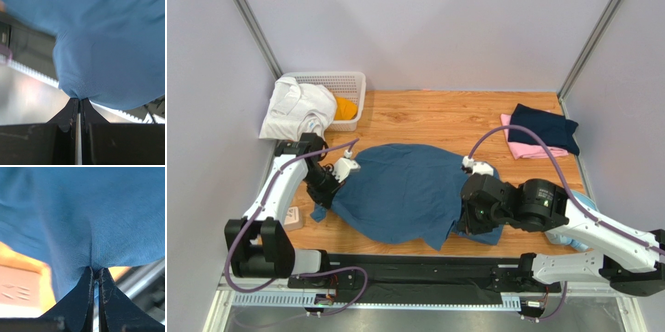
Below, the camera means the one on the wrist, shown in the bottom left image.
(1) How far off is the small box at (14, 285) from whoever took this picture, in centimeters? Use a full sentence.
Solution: From the viewpoint of this photo, the small box at (14, 285) is 25.8 cm away.
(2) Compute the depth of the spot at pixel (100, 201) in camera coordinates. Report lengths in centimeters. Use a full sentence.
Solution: Along the camera's viewing axis, the spot at pixel (100, 201) is 20.5 cm out.
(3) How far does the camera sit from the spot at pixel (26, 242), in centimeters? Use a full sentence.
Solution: From the lens, the spot at pixel (26, 242) is about 24.9 cm away.
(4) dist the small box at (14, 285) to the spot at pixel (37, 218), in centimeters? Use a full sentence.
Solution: The straight-line distance between the small box at (14, 285) and the spot at pixel (37, 218) is 7.5 cm.
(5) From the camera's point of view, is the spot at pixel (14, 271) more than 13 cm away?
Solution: Yes.
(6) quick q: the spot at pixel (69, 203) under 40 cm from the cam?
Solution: Yes.
